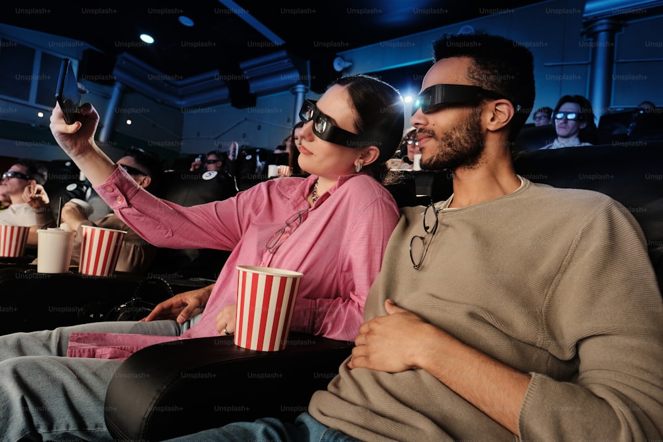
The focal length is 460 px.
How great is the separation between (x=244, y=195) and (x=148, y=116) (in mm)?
10378

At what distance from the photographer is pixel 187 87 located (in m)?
11.0

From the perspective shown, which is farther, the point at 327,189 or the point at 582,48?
the point at 582,48

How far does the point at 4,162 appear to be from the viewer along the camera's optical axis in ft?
25.8

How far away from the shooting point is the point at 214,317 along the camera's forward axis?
1238 mm

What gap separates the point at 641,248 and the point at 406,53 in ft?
23.8

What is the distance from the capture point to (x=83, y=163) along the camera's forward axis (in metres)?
1.27

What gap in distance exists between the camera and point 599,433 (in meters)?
0.64

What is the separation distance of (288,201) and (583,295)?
85cm

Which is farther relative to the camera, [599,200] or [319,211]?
[319,211]

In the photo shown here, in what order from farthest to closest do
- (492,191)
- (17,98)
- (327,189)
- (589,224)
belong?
1. (17,98)
2. (327,189)
3. (492,191)
4. (589,224)

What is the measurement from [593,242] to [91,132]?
4.14 feet

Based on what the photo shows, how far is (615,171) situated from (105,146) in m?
10.6

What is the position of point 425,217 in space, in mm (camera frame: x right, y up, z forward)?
(225, 10, 1106)

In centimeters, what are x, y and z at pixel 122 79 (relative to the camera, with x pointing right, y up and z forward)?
(-451, 307, 999)

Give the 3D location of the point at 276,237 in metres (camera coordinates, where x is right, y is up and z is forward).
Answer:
(-0.15, -0.05, 1.28)

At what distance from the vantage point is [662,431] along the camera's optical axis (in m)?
0.65

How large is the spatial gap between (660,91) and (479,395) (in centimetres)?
623

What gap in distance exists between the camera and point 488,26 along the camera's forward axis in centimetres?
650

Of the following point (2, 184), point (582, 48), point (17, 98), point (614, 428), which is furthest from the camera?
point (17, 98)

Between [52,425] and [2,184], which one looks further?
[2,184]

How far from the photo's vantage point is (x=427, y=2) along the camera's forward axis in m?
6.26

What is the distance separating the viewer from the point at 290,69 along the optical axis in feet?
28.0
